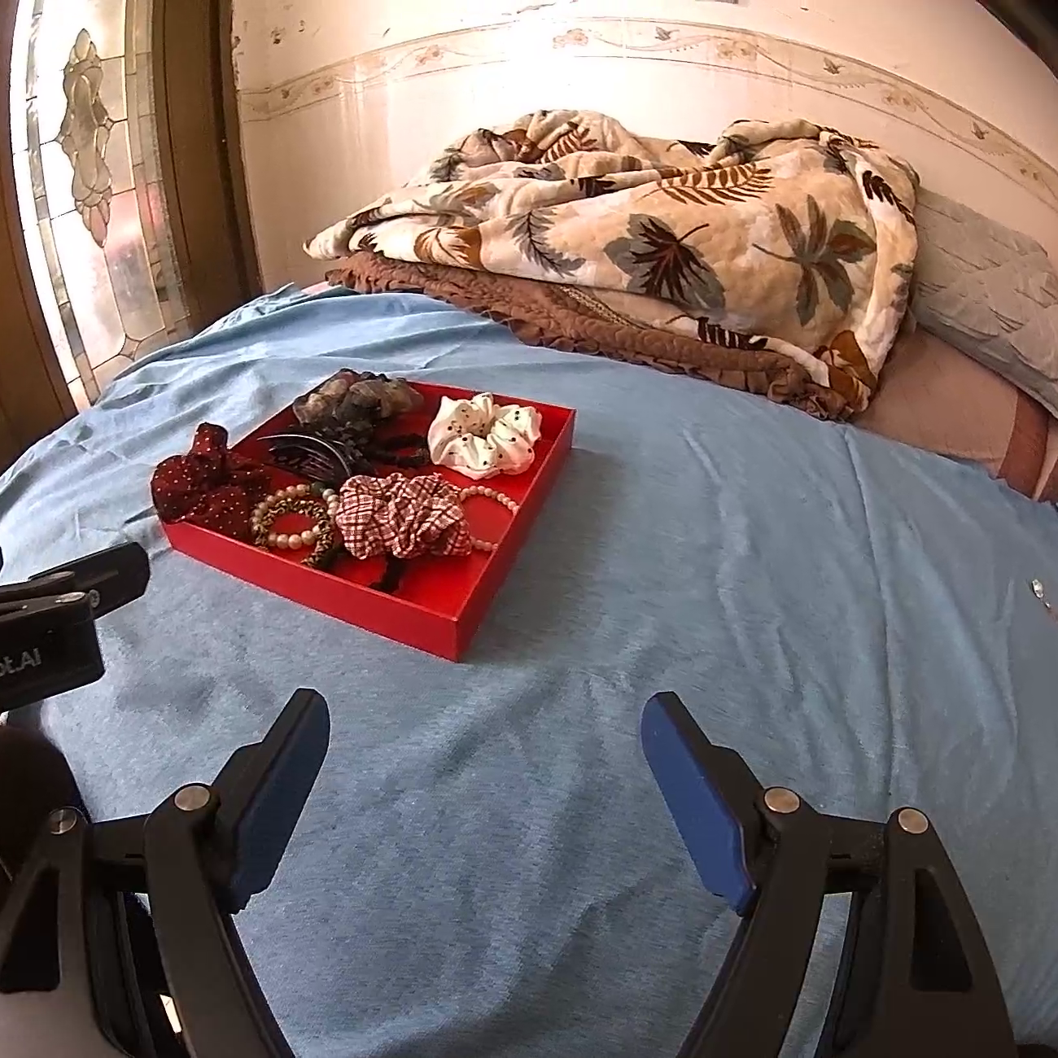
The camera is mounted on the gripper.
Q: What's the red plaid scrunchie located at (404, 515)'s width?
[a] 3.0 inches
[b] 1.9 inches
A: [a] 3.0 inches
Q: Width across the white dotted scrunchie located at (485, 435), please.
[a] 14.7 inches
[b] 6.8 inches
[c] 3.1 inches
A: [c] 3.1 inches
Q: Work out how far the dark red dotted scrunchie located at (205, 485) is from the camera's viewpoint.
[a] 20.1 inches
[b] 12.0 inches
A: [b] 12.0 inches
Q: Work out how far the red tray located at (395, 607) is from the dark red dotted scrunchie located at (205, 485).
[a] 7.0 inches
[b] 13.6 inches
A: [a] 7.0 inches
